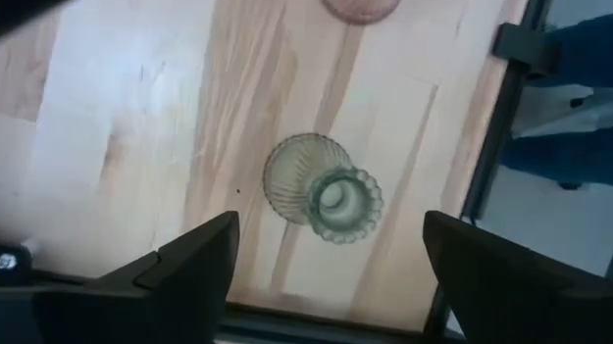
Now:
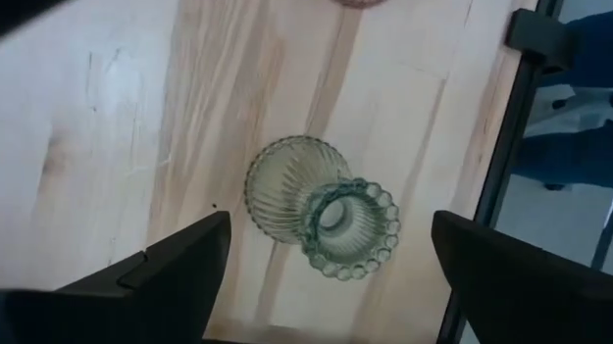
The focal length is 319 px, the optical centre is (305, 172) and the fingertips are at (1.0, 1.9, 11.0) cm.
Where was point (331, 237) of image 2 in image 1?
[330, 213]
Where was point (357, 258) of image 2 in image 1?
[349, 226]
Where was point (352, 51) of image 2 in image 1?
[355, 63]
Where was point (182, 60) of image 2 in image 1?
[214, 70]
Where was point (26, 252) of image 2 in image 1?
[92, 225]
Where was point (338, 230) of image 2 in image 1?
[337, 208]
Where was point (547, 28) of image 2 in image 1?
[530, 40]
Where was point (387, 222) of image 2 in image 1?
[373, 201]
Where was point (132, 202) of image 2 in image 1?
[173, 186]
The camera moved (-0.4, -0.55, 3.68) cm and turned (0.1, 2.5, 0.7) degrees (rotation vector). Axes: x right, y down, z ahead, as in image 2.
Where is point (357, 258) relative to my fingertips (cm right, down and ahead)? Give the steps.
Match in image 1: (349, 226)
Lens distortion: small
With the camera's turn undone = (349, 226) rotated by (-0.1, -2.5, -0.7) degrees = (336, 226)
Disparity in y = 226 - 258 = -32 px
Pixels from centre = 226 - 172 = 54 px
Depth = (focal length * move down - pixels from centre * move ahead) / disparity = (319 * (-0.55) - 54 * 3.68) / (-32) = (-175.45 - 198.72) / (-32) = -374.17 / (-32) = 11.7 cm
Right of the camera = (x - centre x) * depth / focal length = (357 - 305) * 11.7 / 319 = 1.9 cm
Down from the camera = (y - centre y) * depth / focal length = (258 - 172) * 11.7 / 319 = 3.2 cm
From the fingertips = (right, down, depth) - fingertips = (1.9, 3.2, 11.7) - (1.0, 1.9, 11.0) = (0.9, 1.3, 0.7) cm
Between the fingers? maybe
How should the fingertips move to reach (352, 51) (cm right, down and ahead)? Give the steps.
Match in image 1: (355, 63)
Lens distortion: small
With the camera's turn undone = (355, 63) rotated by (-0.1, -2.5, -0.7) degrees = (339, 64)
Disparity in x = 339 - 352 = -13 px
Pixels from centre = 339 - 305 = 34 px
Depth = (focal length * move right - pixels from centre * move ahead) / disparity = (319 * (-0.4) - 34 * 3.68) / (-13) = (-127.6 - 125.12) / (-13) = -252.72 / (-13) = 19.4 cm
Right of the camera = (x - centre x) * depth / focal length = (352 - 305) * 19.4 / 319 = 2.9 cm
Down from the camera = (y - centre y) * depth / focal length = (51 - 172) * 19.4 / 319 = -7.4 cm
From the fingertips = (right, down, depth) - fingertips = (2.9, -7.4, 19.4) - (1.0, 1.9, 11.0) = (1.9, -9.3, 8.4) cm
Between the fingers? no
